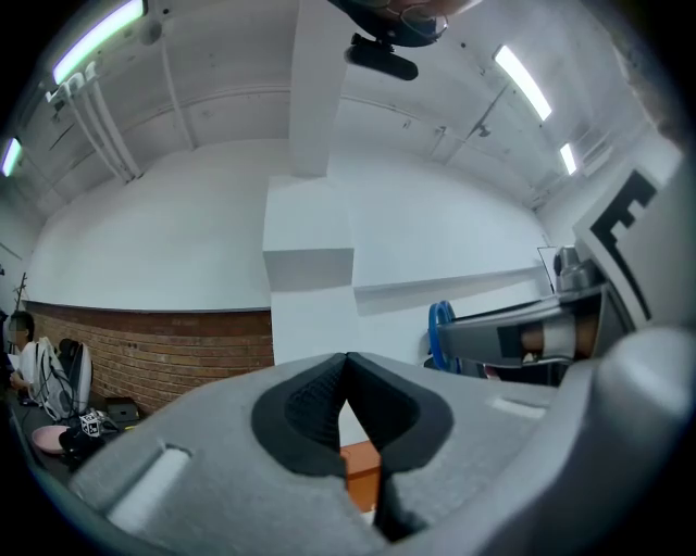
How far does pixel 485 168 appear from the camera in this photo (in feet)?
6.06

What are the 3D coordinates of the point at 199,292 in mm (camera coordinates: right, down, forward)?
(-800, 101, 714)

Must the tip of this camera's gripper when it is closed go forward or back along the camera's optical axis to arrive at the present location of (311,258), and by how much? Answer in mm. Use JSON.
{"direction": "forward", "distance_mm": 621}

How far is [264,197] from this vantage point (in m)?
1.02

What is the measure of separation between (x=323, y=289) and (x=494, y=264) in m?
1.63

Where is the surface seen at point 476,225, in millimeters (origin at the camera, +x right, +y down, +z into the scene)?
(1388, -522, 1437)

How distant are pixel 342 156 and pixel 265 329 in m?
1.55

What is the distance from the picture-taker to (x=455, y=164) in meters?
1.84

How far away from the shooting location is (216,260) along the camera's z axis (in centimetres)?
79.8

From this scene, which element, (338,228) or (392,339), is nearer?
(338,228)

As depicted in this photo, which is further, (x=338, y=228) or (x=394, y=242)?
(x=394, y=242)

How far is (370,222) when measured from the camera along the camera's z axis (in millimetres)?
1085

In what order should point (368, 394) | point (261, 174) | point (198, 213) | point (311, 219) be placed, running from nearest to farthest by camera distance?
1. point (368, 394)
2. point (311, 219)
3. point (198, 213)
4. point (261, 174)

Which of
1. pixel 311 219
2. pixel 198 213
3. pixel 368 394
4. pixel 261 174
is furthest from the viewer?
pixel 261 174

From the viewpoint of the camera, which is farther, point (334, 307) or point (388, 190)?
point (388, 190)

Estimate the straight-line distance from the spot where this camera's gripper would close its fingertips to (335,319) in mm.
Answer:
686

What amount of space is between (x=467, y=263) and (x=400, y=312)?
72.7 centimetres

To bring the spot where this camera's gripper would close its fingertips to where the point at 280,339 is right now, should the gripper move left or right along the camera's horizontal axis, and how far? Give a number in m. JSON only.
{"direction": "left", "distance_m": 0.311}

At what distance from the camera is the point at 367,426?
8.0cm

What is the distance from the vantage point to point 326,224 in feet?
2.55

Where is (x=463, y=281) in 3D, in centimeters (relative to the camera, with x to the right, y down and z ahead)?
(105.6, 6.9, 129.0)

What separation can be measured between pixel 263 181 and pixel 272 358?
1.23 m

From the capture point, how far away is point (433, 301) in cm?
114.7

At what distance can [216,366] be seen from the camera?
720 millimetres

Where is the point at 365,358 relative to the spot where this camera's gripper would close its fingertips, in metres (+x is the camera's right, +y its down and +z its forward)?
(0.004, 0.000, -0.014)

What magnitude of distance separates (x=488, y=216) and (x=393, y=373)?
8.051 ft

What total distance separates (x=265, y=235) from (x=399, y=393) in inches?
30.34
